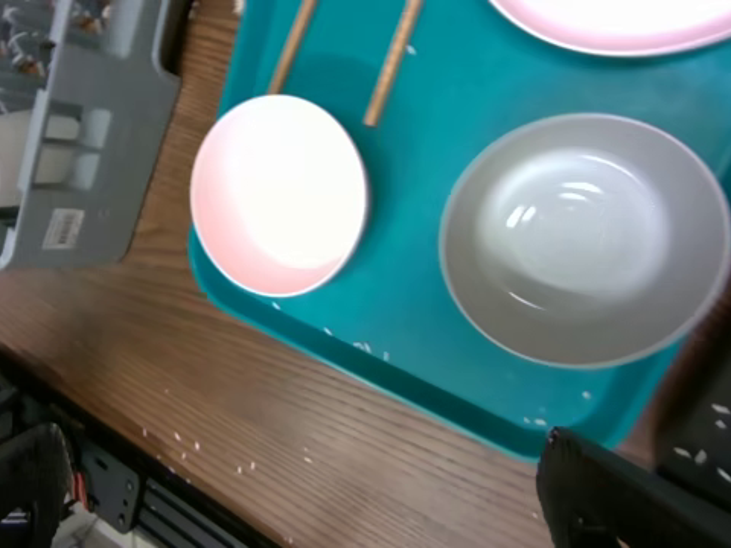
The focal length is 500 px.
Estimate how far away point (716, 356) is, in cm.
24.3
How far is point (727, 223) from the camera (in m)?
0.205
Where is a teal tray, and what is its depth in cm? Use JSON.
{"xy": [485, 81], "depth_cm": 27.9}
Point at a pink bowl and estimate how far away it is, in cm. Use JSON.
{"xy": [279, 192], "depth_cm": 32.4}
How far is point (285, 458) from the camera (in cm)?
38.1
